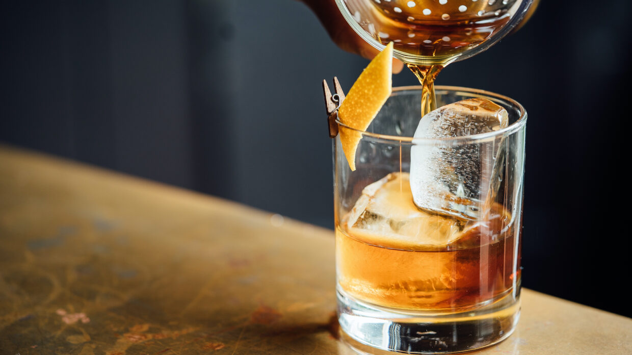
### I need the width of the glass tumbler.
8.1 cm.

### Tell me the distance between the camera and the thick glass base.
41.8 cm.

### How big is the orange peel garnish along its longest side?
5.7 cm.

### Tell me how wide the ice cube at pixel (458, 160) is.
5.1 cm.

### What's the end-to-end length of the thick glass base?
7.7 cm.

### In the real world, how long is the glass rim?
7.9 cm.

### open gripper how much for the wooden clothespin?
0.7 cm.

